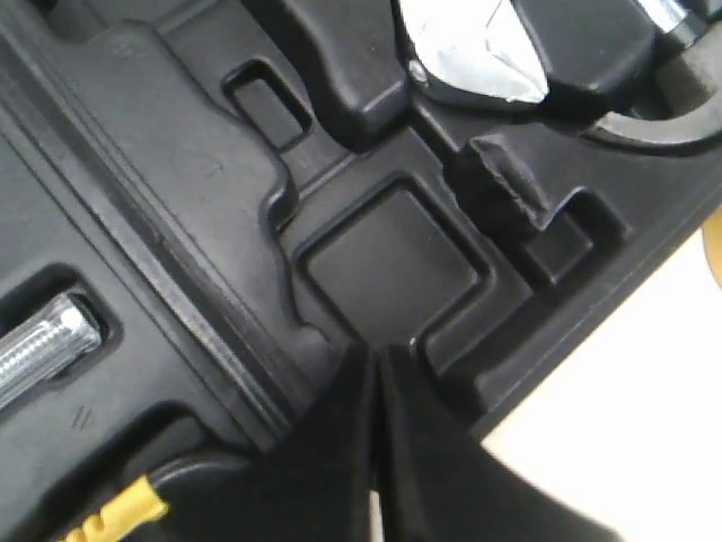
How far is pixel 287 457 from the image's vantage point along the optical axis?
2.87 inches

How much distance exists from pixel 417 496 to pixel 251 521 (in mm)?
19

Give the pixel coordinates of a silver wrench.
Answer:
[474,51]

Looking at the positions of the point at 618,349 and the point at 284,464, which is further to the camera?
the point at 618,349

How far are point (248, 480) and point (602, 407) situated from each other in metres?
0.134

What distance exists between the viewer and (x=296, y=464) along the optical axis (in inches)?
2.80

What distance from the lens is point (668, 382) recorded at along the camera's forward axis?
0.565ft

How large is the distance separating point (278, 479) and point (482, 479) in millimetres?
25

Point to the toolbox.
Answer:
(384, 265)

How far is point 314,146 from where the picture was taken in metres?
0.131

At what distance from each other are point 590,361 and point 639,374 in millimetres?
16

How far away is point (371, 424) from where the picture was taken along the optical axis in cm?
9.1

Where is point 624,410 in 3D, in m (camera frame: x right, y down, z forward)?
(0.079, 0.049, 0.168)

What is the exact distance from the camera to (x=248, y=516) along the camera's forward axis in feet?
0.186

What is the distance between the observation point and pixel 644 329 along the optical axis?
174 mm

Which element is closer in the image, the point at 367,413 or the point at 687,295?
the point at 367,413

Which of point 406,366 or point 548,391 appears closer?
point 406,366

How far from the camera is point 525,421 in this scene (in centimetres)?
16.3

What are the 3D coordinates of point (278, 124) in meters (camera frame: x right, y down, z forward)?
(-0.019, -0.029, 0.132)
